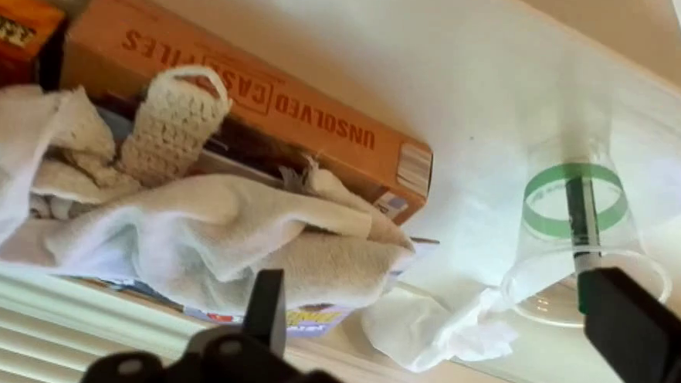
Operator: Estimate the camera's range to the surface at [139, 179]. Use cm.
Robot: 38.7cm.
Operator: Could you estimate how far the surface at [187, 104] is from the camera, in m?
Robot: 0.340m.
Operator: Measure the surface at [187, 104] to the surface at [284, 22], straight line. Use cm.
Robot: 7.9cm.
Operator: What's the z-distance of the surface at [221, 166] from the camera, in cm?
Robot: 37.8cm.
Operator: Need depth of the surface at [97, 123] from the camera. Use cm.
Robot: 34.5cm.
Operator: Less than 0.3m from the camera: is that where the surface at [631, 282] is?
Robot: Yes.
